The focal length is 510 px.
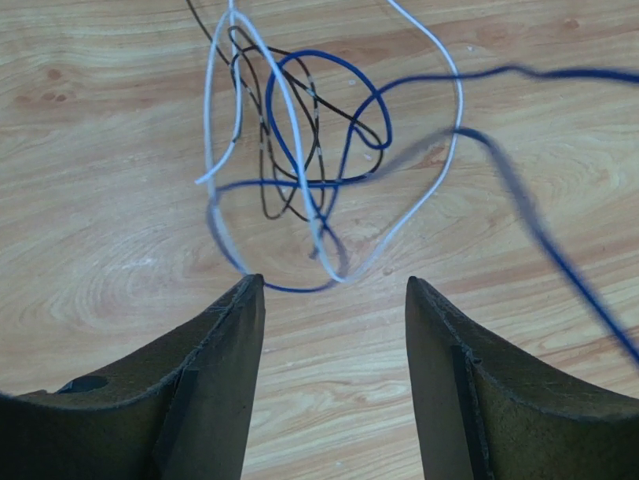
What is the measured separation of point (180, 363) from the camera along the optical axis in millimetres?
84

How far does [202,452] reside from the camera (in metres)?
0.083

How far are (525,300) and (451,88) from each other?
134 mm

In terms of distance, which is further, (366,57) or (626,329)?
(626,329)

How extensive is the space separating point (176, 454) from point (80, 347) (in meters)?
0.223

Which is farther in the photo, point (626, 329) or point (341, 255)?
point (626, 329)

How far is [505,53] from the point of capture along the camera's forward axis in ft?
0.911

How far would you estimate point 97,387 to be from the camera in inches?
2.78

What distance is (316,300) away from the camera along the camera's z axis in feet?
0.929

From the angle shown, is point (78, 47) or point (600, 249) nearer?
point (78, 47)

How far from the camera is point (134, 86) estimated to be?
0.250m

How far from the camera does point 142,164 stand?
0.257 meters

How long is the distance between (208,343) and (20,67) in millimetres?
215

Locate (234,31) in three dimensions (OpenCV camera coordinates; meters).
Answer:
(-0.042, -0.104, 0.253)

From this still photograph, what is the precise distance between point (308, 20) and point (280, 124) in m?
0.055

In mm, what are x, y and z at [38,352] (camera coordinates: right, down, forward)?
(-143, 57, 264)

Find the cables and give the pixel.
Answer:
(299,141)

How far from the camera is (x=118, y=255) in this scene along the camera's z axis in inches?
10.32
